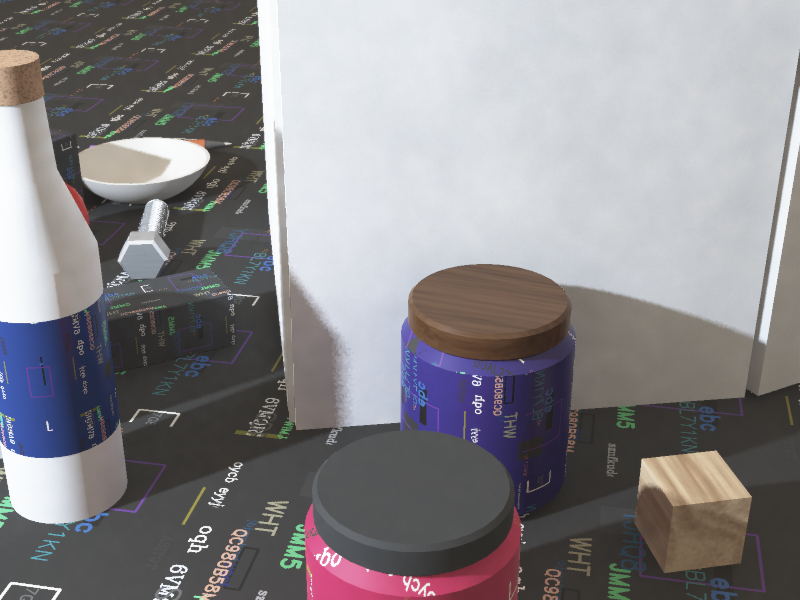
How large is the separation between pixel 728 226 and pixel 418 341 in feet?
0.655

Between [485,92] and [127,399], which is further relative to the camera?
[127,399]

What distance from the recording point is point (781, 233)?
0.651 metres

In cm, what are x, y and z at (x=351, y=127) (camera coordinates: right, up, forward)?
(-2.5, 8.8, 59.1)

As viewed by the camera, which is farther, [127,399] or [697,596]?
[127,399]

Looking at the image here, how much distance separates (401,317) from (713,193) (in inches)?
7.23

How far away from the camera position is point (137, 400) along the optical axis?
695 mm

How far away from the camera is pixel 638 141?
616 mm

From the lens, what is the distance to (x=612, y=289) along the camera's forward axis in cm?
65.4

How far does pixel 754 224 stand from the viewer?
0.648 m

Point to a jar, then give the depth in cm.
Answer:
[412,522], 43.9 cm

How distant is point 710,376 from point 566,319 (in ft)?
0.553

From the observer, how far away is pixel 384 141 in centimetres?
59.6

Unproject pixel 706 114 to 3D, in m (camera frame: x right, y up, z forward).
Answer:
(0.162, 0.098, 0.614)

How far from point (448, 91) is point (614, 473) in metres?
0.223

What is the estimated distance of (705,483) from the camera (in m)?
0.555

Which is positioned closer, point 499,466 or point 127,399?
point 499,466

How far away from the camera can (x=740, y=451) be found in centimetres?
64.9

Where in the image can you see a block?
(692, 511)
